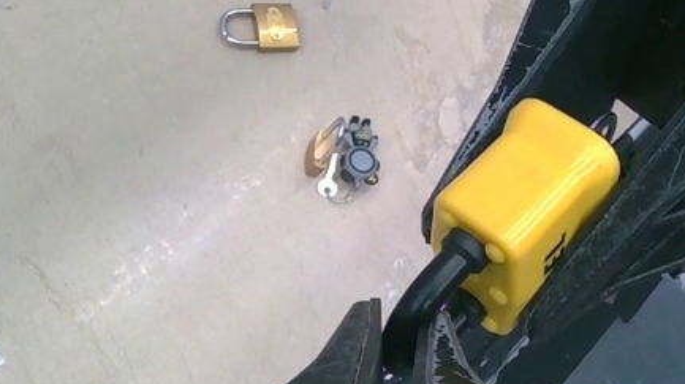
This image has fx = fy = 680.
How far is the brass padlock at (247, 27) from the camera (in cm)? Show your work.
Actual size ≈ 5.7 cm
Opposite edges: (220, 27), (296, 27)
Size in the image = 296 - 220 = 76 px
Depth = focal length · actual size / size in the image = 680 · 5.7 / 76 = 51.0 cm
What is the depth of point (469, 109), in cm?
59.9
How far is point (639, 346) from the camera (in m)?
0.616
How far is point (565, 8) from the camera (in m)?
0.156
